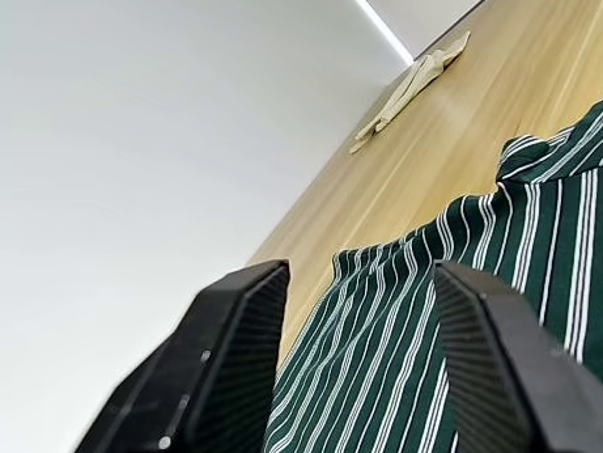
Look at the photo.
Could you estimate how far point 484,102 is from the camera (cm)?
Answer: roughly 48.4 cm
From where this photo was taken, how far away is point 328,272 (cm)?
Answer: roughly 51.1 cm
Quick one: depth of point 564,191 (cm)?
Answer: roughly 22.7 cm
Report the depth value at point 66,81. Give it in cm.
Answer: roughly 71.2 cm
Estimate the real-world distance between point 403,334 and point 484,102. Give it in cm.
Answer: roughly 35.1 cm
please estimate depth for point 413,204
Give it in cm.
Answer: roughly 44.6 cm
